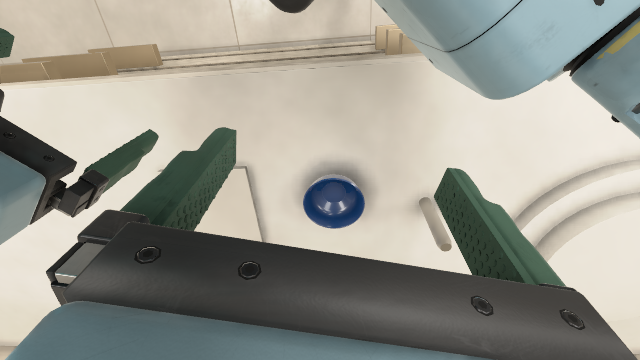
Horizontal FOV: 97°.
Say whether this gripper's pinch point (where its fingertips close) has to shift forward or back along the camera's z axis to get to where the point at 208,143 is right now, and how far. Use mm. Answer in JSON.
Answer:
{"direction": "back", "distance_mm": 26}

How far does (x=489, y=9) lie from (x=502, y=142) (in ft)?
1.425

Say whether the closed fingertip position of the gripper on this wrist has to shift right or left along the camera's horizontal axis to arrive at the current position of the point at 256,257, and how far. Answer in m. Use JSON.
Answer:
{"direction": "left", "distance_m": 0.025}

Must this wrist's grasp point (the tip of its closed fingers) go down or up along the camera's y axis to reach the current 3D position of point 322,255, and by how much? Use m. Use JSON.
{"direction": "down", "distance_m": 0.026}

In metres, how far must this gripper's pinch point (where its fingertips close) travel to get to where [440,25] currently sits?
0.095

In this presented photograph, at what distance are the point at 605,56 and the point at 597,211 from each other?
50.9 centimetres

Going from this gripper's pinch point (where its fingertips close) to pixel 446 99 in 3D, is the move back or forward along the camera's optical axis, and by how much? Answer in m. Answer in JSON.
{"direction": "forward", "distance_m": 0.318}

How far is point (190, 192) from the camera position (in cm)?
9.9

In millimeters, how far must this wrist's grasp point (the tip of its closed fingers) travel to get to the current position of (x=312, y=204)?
418

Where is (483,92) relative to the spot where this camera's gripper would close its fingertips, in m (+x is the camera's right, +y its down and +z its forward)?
(0.094, -0.048, 0.029)

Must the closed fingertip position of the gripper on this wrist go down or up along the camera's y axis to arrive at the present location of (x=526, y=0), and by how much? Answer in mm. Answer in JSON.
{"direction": "up", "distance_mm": 79}

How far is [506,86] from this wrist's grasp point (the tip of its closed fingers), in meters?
0.109

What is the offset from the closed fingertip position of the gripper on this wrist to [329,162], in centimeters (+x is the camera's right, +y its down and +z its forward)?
(0.7, -2.5, 38.9)

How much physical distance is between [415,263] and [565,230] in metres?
0.289

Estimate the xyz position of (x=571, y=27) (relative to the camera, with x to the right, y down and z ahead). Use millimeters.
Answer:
(126, -77, 142)

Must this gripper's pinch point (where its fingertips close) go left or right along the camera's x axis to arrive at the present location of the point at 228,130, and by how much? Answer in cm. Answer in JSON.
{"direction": "left", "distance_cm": 5.7}

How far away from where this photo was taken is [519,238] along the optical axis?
0.106 m

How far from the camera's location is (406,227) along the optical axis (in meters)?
0.610

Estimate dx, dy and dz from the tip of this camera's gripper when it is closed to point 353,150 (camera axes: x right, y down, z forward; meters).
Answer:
(0.051, -0.047, 0.373)

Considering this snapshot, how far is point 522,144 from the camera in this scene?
0.502 m
